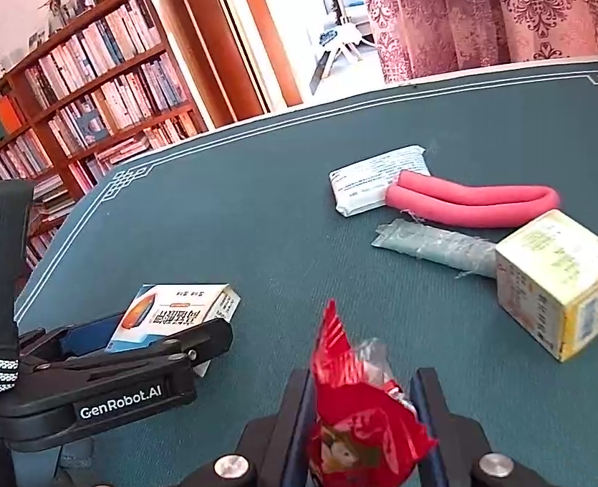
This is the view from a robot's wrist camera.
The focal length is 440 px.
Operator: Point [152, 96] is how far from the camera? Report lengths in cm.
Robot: 159.7
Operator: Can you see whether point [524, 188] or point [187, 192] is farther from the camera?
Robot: point [187, 192]
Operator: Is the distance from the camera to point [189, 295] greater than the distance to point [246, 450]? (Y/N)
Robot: Y
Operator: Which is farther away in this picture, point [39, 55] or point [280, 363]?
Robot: point [39, 55]
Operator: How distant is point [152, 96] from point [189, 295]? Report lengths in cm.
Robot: 156.6
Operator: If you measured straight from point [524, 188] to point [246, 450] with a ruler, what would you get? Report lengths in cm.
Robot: 24.4
